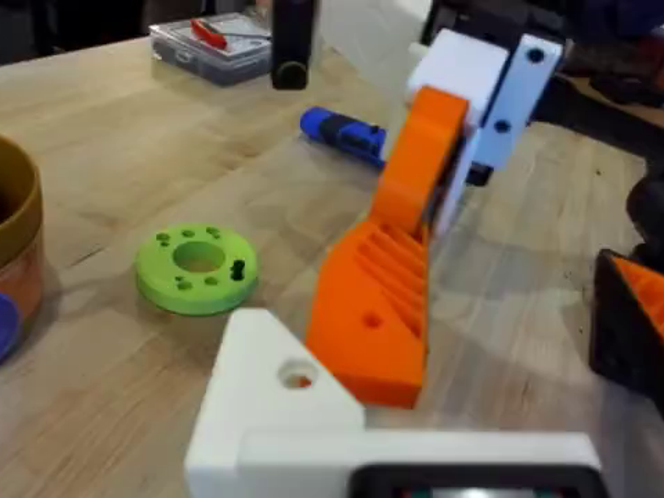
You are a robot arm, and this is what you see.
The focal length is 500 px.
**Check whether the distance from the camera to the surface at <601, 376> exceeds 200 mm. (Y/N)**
Y.

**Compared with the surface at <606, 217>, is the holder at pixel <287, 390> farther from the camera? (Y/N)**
N.

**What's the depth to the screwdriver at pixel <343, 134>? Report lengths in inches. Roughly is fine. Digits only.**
23

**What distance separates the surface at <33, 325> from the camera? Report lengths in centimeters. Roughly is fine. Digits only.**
33

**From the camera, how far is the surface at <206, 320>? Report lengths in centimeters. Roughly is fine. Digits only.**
37

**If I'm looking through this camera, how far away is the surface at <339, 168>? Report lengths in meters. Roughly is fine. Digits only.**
0.59

